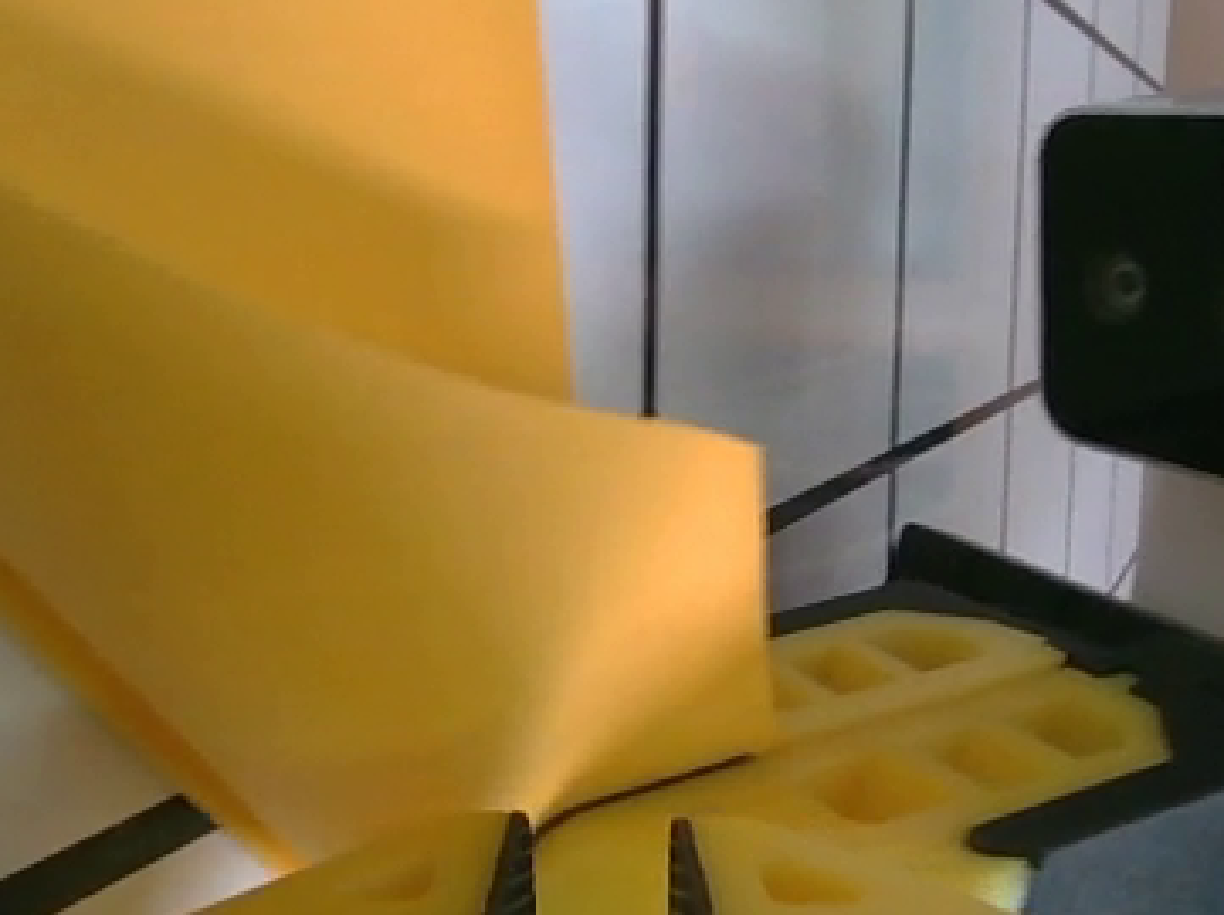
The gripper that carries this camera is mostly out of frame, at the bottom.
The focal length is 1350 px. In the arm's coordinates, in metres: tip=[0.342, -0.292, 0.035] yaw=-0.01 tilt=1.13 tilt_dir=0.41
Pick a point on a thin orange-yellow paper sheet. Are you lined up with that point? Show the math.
Thin orange-yellow paper sheet: pixel (42, 59)
Spot straight below the gripper: (314, 807)
Error right in the picture ≈ -0.026 m
Error up in the picture ≈ 0.055 m
Picture right, in the arm's axes = (cos(yaw), sin(yaw)) = (cos(-0.01), sin(-0.01)) = (1.000, -0.010)
Picture up, in the arm's axes = (-sin(yaw), cos(yaw)) = (0.010, 1.000)
Move = error right * picture right + error up * picture up = -0.026 * (1.000, -0.010) + 0.055 * (0.010, 1.000) = (-0.025, 0.055) m
Goal = tip + move = (0.342, -0.292) + (-0.025, 0.055) = (0.317, -0.237) m
Distance to move = sqrt((-0.025)^2 + 0.055^2) = 0.060 m
Lined up (within 0.02 m)? 0.060 >= 0.02, so no
